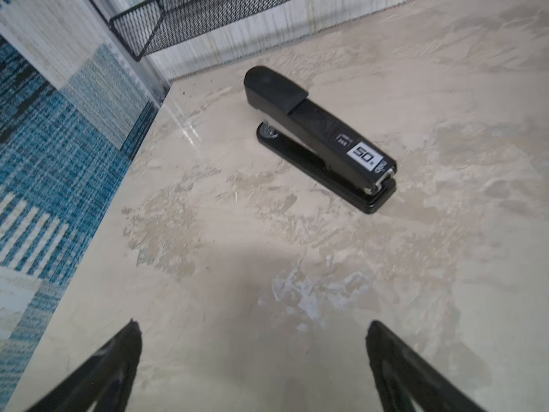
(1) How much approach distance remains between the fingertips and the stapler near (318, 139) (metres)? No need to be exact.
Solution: 0.11 m
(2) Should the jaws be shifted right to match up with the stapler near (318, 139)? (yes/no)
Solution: yes
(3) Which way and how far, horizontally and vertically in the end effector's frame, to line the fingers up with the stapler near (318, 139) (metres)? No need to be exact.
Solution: right 0.05 m and up 0.05 m
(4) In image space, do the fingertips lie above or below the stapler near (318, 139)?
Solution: below
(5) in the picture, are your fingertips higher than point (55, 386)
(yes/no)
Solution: yes
